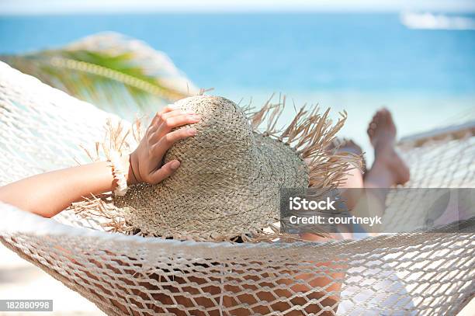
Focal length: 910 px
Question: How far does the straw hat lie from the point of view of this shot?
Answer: approx. 141 centimetres

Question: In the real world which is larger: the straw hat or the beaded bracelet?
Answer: the straw hat

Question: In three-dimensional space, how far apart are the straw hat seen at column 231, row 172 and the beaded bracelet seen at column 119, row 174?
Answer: approx. 19 centimetres

